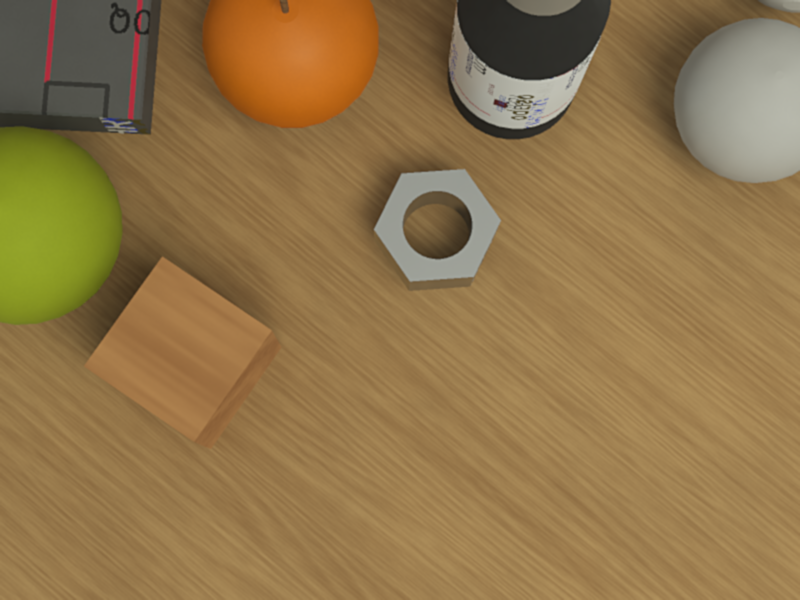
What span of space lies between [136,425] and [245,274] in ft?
0.217

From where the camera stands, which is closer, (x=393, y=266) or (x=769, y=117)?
(x=769, y=117)

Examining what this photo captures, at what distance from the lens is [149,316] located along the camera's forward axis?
454 millimetres

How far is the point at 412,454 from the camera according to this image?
19.35 inches

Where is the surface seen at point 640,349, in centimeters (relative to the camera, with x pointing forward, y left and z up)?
(49.8, -8.6, -1.8)

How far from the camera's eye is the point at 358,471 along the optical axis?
0.490 m

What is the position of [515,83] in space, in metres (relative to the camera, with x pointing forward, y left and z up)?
(0.446, -0.037, 0.070)

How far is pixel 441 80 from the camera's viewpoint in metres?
0.513

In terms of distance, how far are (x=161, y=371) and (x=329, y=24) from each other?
0.417ft

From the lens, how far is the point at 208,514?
48.7 cm

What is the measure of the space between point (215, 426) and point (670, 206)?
0.182 m

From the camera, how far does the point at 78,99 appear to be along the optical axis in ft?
1.605

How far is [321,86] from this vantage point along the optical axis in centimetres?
46.5

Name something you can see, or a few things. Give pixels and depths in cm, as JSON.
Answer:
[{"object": "nut", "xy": [452, 196], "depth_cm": 48.9}, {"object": "cube", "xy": [184, 353], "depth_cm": 45.2}]

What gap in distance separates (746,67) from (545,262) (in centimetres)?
9.9

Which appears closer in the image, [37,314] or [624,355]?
[37,314]

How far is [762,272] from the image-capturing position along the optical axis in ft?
1.651
